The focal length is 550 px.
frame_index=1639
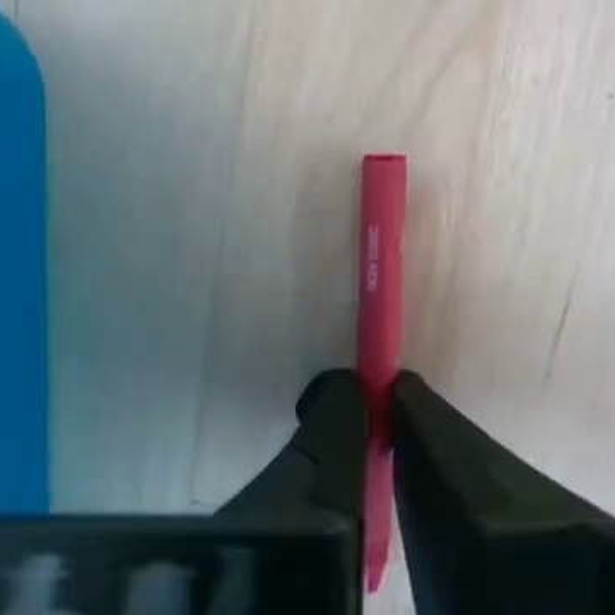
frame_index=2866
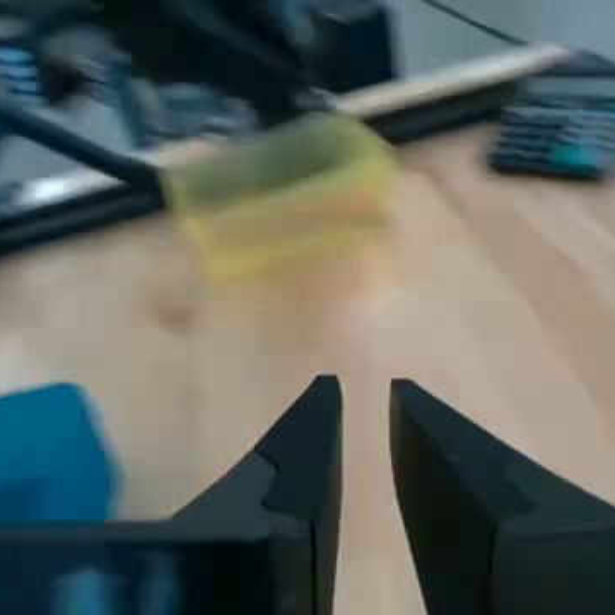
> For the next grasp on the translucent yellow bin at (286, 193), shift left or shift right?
left
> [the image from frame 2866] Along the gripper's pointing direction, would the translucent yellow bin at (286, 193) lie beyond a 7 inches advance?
yes
